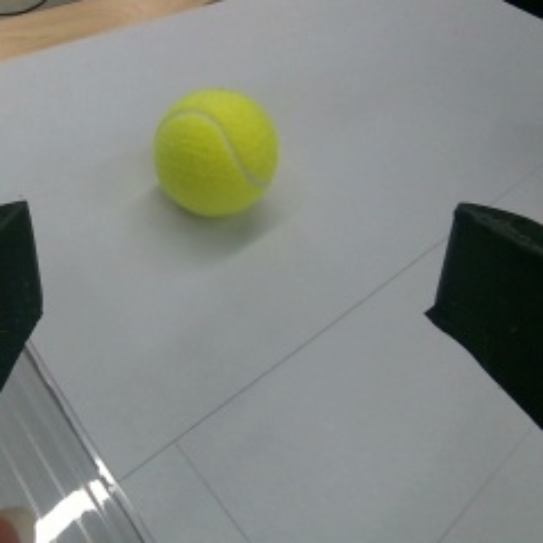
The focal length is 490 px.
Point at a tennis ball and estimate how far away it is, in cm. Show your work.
Pixel: (216, 139)
Opposite edges: (216, 91), (216, 216)
Apparent size = 216 - 91 = 125 px
True size ~ 6.2 cm
Depth = focal length * true size / apparent size = 490 * 6.2 / 125 = 24.3 cm
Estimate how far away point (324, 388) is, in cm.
21.9
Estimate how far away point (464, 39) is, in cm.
45.4
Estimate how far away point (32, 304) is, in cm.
9.8
